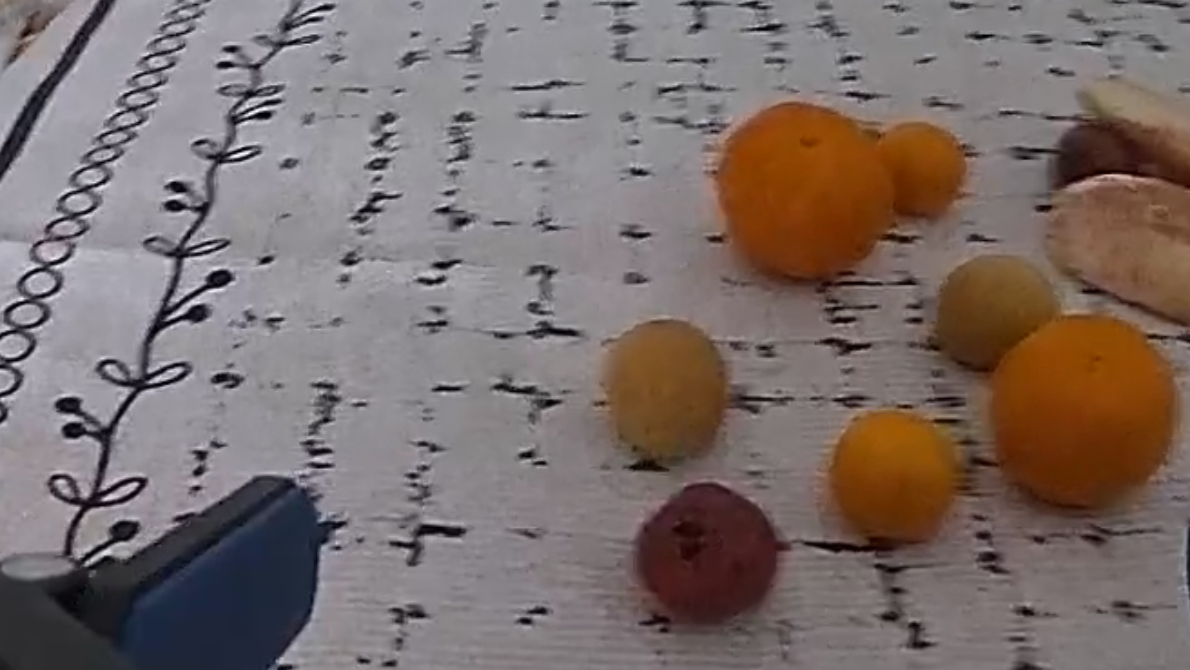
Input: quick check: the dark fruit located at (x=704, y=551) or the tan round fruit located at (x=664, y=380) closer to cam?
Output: dark fruit
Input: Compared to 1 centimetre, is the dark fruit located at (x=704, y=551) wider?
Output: yep
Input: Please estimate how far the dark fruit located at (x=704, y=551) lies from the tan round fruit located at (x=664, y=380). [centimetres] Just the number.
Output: 5
